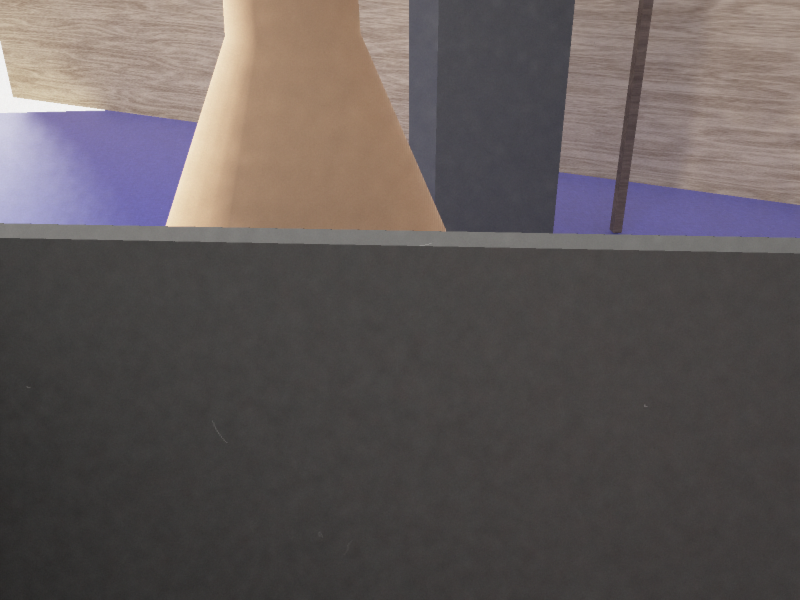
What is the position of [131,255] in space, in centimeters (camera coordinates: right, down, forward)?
(-3.7, -0.6, 10.2)

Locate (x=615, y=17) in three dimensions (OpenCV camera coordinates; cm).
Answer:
(83.7, -109.7, 286.0)

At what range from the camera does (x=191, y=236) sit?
0.102 m

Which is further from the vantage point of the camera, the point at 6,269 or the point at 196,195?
the point at 196,195

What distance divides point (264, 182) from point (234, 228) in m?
0.060

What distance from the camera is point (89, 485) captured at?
121mm

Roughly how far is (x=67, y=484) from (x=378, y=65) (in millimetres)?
3497

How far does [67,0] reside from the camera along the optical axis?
13.871 feet

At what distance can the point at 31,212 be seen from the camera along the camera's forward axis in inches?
108.04

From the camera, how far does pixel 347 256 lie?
0.329 feet

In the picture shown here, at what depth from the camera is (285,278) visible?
0.335 ft

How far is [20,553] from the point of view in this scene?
128 millimetres

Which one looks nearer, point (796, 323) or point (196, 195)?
point (796, 323)

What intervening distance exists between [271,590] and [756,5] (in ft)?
9.889

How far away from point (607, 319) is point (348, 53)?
0.097 m

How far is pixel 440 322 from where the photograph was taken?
0.341ft

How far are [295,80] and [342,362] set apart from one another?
8.0cm

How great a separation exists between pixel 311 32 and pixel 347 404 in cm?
9.1

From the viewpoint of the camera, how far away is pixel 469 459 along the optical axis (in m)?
0.114

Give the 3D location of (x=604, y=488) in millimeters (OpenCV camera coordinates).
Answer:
(32, 29, 115)
